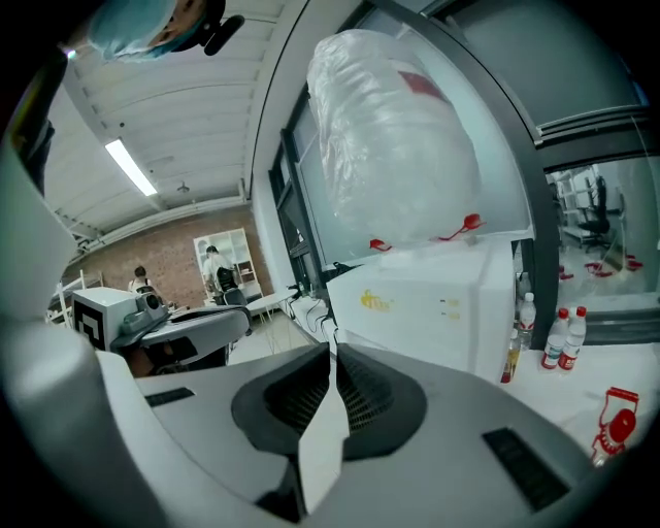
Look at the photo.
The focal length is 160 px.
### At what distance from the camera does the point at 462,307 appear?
around 12.0 centimetres

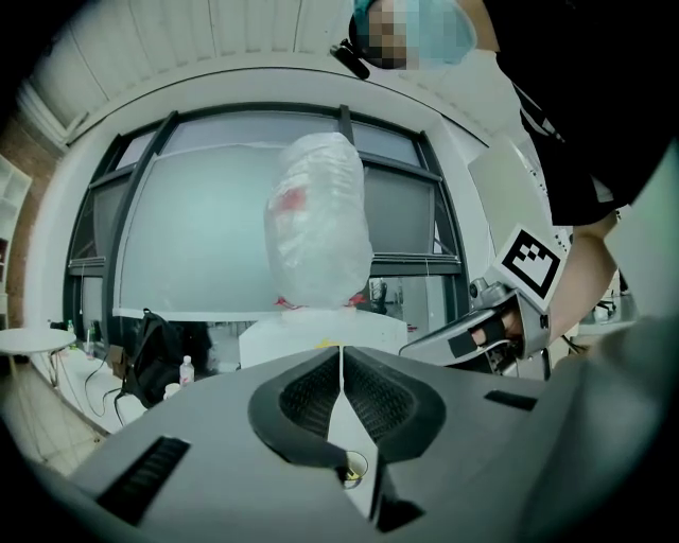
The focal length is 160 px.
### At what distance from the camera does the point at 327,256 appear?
around 28.6 centimetres

